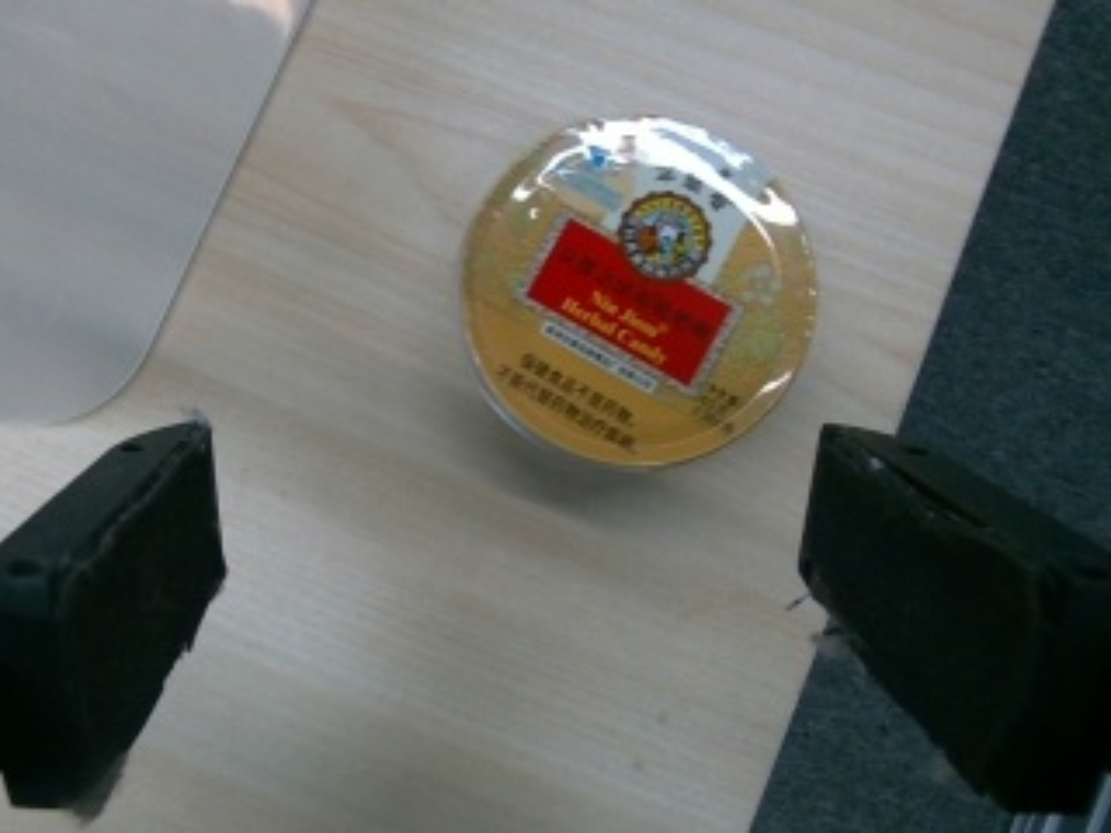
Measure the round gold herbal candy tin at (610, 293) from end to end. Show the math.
Physical span: about 6.8 cm
Edge pixels: (463, 293), (814, 293)
Span in the image = 814 - 463 = 351 px
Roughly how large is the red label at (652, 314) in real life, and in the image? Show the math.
Physical span: about 3.6 cm
Edge pixels: (549, 258), (710, 346)
Span in the image = sqrt((710 - 549)^2 + (346 - 258)^2) = 183 px
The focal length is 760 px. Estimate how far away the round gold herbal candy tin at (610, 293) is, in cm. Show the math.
Distance = focal length * physical span / span in the image = 760 * 6.8 / 351 = 14.7 cm
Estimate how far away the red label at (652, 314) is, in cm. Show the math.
Distance = focal length * physical span / span in the image = 760 * 3.6 / 183 = 15.0 cm
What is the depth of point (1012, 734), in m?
0.065
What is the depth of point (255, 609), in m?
0.168
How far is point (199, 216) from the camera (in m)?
0.172
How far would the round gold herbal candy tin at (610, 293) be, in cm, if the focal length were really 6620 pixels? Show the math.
Distance = focal length * physical span / span in the image = 6620 * 6.8 / 351 = 128.3 cm
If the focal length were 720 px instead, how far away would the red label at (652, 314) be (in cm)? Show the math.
Distance = focal length * physical span / span in the image = 720 * 3.6 / 183 = 14.2 cm
